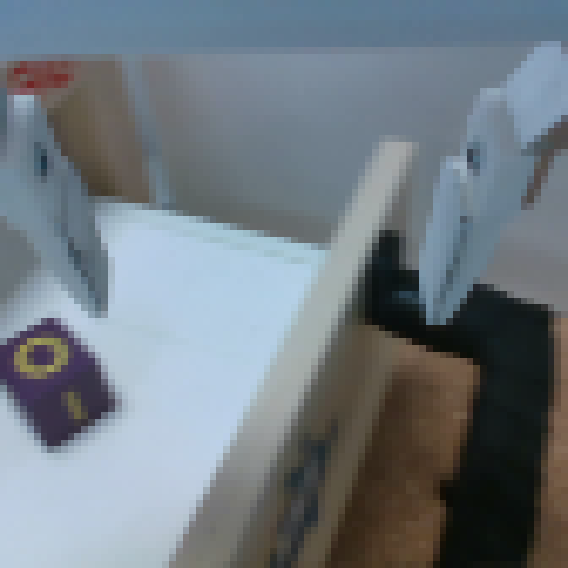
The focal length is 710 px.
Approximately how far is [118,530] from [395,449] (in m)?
0.20

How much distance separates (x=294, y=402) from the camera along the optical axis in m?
0.23

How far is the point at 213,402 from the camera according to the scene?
1.018ft

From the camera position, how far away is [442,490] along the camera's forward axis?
0.24 m

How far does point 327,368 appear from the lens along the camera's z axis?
259 mm

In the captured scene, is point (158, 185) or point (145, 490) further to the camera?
point (158, 185)

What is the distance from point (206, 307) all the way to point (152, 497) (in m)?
0.10

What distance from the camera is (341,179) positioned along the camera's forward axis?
0.51 meters

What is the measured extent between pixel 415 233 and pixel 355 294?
0.805ft

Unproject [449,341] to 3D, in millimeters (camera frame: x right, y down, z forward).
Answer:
(64, 23, 288)

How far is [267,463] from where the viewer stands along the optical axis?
21.7 centimetres

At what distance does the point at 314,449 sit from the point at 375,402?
135mm

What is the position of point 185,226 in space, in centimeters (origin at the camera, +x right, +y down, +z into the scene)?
(-5.8, -3.3, 39.7)

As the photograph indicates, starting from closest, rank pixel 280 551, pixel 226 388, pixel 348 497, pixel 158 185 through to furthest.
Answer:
1. pixel 280 551
2. pixel 226 388
3. pixel 348 497
4. pixel 158 185

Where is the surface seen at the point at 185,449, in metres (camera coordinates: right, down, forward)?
(-0.043, 0.068, 0.293)

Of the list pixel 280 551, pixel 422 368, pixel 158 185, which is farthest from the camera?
pixel 158 185

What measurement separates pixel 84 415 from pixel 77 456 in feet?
0.05

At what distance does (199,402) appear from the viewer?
1.019 ft

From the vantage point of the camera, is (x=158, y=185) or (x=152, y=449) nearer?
(x=152, y=449)

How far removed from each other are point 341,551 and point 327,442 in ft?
0.39

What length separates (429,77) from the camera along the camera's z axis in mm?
427

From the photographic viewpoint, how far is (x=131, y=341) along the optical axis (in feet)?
1.11

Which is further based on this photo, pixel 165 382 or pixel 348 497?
pixel 348 497
